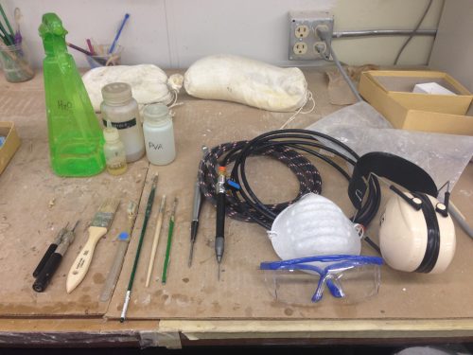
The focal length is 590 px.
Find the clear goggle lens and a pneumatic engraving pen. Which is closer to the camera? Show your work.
Clear goggle lens: pixel (328, 283), depth: about 74.2 cm
Pneumatic engraving pen: pixel (196, 213), depth: about 83.1 cm
Depths: 74.2 < 83.1
Closer: clear goggle lens
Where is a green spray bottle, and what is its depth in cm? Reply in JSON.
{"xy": [67, 108], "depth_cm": 87.4}
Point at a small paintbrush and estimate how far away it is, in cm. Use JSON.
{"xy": [91, 242], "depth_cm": 78.9}
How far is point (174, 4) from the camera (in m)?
1.143
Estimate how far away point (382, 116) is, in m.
1.020
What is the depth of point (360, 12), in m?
1.170
